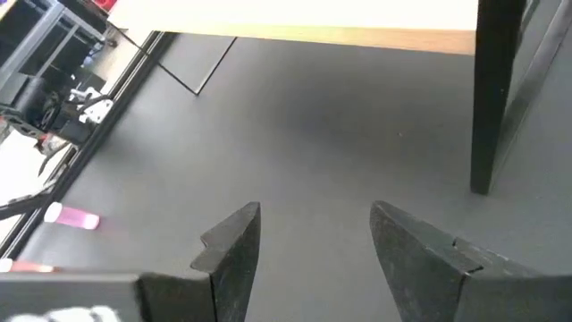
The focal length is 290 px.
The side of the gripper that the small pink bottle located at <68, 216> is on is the left.
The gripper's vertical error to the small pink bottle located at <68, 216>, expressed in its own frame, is six inches down.
